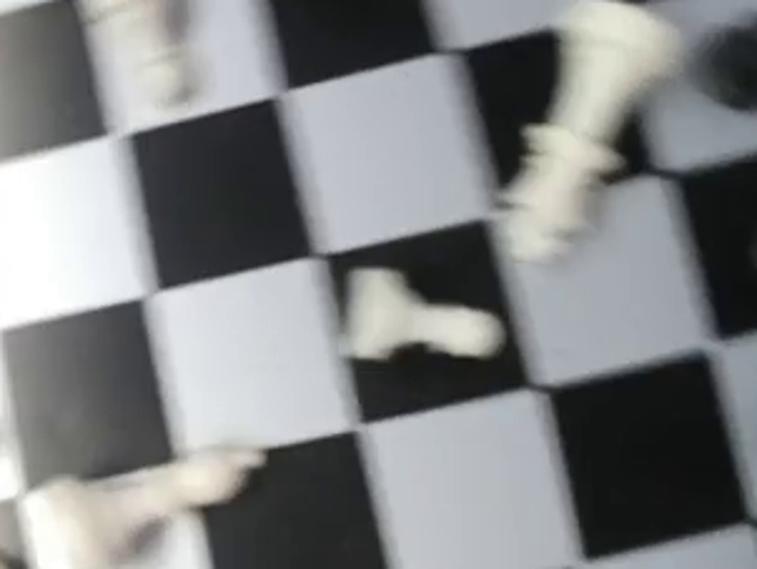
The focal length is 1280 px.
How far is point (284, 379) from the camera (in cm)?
22.7
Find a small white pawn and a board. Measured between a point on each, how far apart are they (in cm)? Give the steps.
Small white pawn: at (389, 319), depth ≈ 21.3 cm
Board: at (540, 565), depth ≈ 21.3 cm
Offset across the image ≈ 5.1 cm
Depth offset = 21.3 - 21.3 = 0.0 cm
Total distance = sqrt(offset across the image^2 + depth offset^2) = sqrt(5.1^2 + 0.0^2) = 5.1 cm
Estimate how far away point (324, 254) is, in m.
0.231
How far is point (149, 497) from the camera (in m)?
0.221
